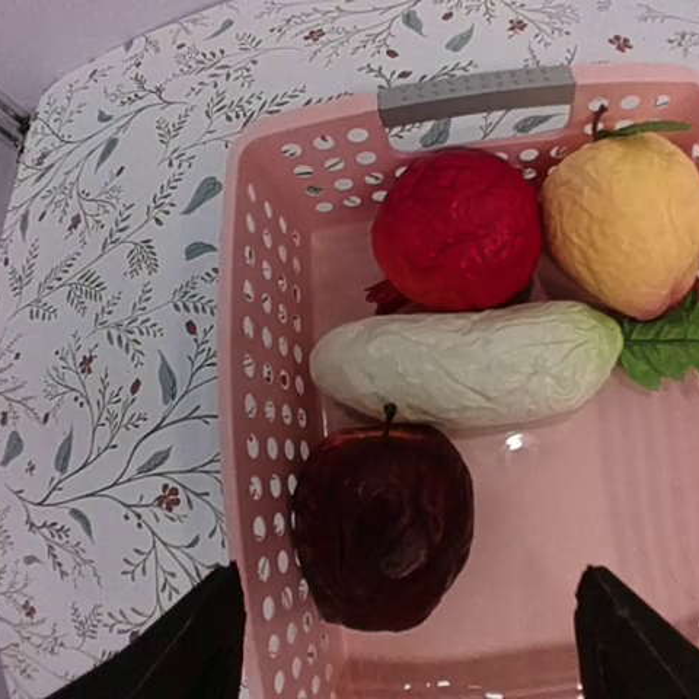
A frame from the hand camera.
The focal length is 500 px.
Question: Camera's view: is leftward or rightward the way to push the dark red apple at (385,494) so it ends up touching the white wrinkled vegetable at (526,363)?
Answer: rightward

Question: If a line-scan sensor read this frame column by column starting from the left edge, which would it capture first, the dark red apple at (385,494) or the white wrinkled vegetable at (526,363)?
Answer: the dark red apple

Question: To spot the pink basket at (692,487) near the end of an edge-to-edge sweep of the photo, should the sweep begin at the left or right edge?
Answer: left

